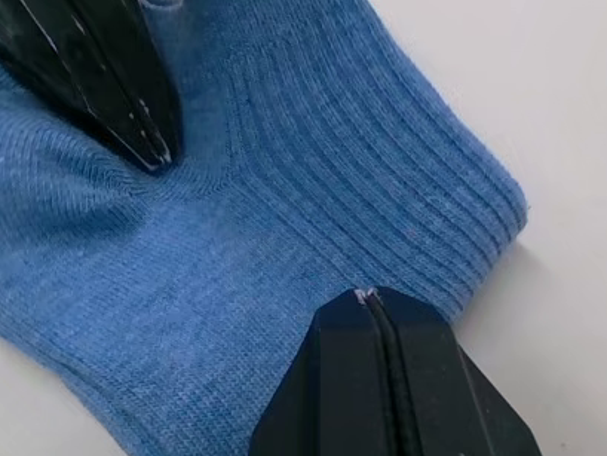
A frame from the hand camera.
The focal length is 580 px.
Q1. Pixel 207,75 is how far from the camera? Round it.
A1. about 5 in

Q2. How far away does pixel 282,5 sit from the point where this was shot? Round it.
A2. about 5 in

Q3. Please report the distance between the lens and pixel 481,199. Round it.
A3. about 4 in

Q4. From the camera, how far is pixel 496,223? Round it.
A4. about 4 in

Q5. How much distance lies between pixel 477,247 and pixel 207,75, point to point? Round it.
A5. about 3 in

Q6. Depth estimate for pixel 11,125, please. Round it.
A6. about 4 in

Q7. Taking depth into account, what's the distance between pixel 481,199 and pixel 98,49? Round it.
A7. about 3 in

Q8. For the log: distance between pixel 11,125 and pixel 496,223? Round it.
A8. about 3 in

